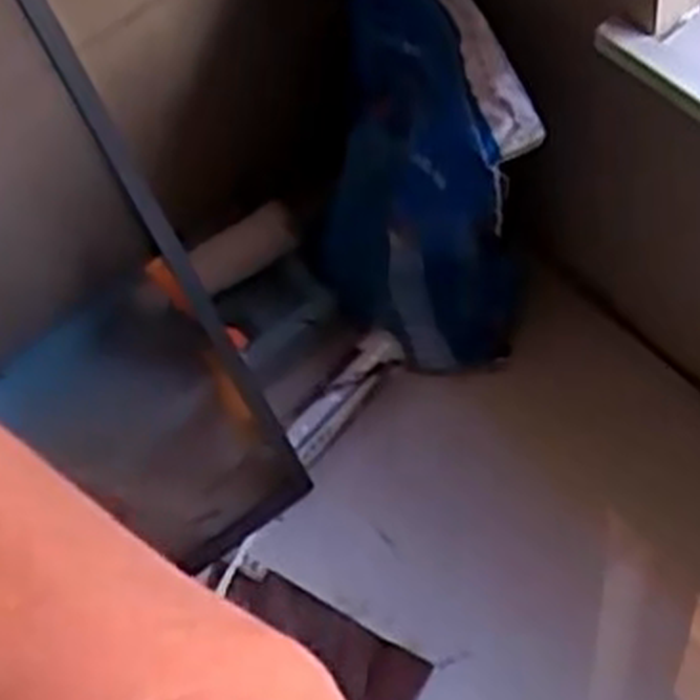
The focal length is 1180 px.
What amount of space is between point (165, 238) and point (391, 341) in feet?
1.065

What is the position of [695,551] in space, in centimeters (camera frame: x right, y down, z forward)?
(45.3, 26.4, 153.4)

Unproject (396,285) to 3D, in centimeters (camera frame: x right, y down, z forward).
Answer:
(5.7, -7.7, 141.5)

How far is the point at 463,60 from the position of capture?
116.6 centimetres

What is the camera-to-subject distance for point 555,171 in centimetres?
133.6

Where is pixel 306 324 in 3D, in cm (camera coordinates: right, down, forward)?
(-5.2, -3.3, 147.8)

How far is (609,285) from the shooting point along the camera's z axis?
1.412 m

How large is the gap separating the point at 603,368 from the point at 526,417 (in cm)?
12.1

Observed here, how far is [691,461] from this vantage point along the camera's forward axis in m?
1.489

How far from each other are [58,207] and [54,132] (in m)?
0.098

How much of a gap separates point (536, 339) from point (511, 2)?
0.448 meters

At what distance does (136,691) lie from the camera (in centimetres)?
17.7

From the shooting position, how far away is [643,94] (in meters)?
1.173

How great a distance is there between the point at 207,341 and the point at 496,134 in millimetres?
418

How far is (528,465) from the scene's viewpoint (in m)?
1.552

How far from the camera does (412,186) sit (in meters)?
1.267

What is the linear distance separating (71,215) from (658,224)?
63.5 cm

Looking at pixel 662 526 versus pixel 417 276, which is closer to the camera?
pixel 417 276

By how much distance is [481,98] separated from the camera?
3.776 feet
